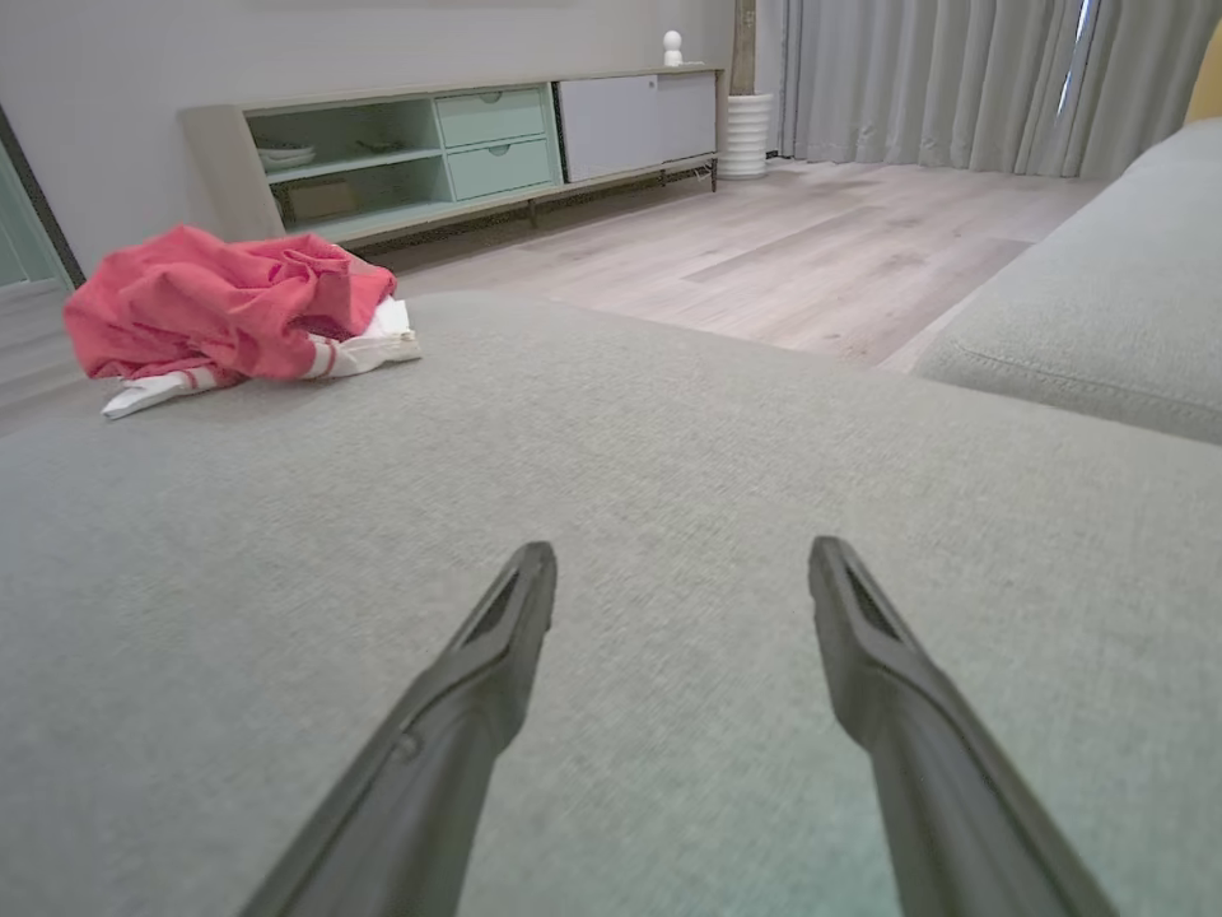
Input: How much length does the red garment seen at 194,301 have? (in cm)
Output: 18.4
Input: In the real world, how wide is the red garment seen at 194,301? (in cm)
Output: 8.3
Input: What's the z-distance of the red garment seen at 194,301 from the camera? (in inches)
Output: 13.6
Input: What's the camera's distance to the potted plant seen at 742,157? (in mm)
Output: 3049
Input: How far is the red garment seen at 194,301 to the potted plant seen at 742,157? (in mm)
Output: 3203
